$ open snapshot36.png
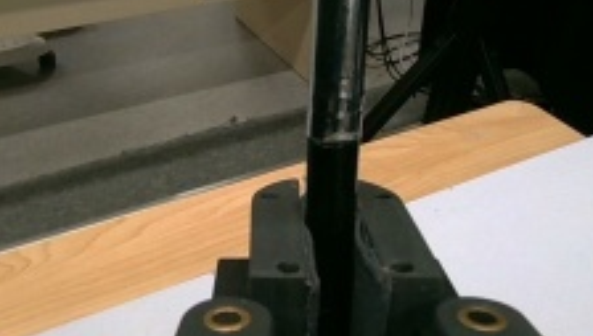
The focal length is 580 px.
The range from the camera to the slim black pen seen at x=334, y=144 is 9 cm.
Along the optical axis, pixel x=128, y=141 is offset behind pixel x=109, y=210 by 20 cm.
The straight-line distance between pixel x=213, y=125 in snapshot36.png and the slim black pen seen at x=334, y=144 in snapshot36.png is 154 cm.
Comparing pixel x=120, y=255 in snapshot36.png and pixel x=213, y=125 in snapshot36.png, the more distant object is pixel x=213, y=125 in snapshot36.png.
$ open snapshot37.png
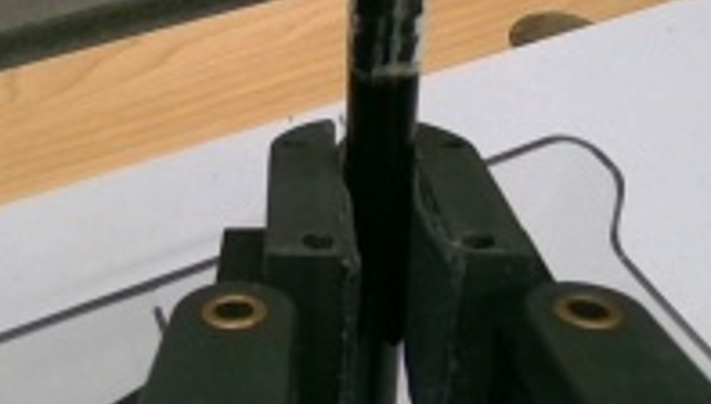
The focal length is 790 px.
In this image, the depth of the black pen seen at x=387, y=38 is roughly 8 cm.
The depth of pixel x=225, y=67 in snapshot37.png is 34 cm.
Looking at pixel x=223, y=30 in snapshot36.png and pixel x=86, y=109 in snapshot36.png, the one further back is pixel x=223, y=30 in snapshot36.png.
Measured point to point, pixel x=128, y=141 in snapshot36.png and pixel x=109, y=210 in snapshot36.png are 27 cm apart.
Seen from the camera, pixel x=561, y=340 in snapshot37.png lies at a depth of 7 cm.
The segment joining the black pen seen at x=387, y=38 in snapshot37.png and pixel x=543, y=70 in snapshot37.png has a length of 25 cm.
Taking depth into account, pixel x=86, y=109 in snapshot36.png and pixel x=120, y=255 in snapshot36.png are 134 cm apart.
